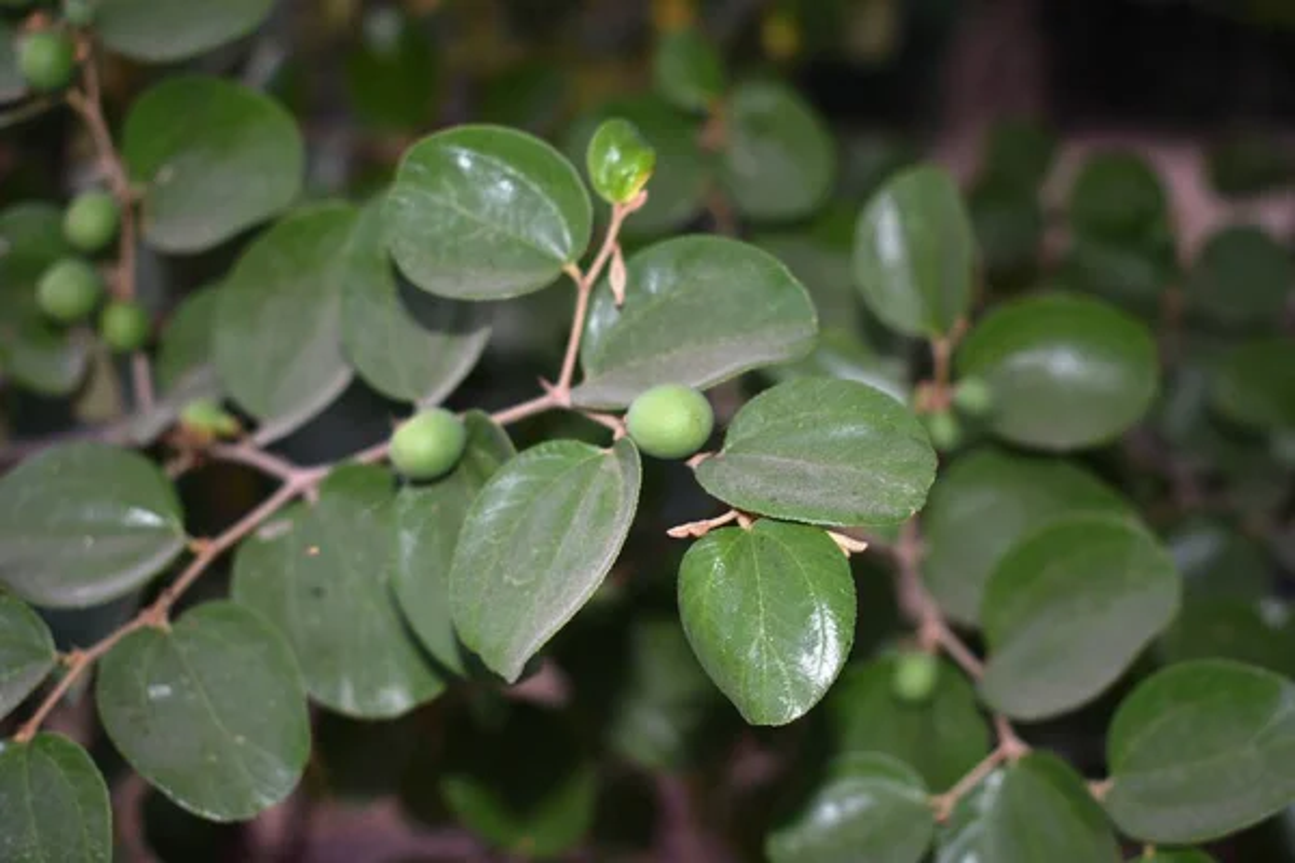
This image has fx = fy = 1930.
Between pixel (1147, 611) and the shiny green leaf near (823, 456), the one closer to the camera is the shiny green leaf near (823, 456).
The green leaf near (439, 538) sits 13 inches from the camera.
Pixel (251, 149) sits 15 inches from the camera.
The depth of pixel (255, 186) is 15 inches.
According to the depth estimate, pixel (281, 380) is 15 inches from the camera.
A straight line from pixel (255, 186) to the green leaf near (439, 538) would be 4 inches long.
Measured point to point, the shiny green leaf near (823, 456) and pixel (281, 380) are 5 inches apart.
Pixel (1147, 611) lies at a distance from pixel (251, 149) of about 8 inches.
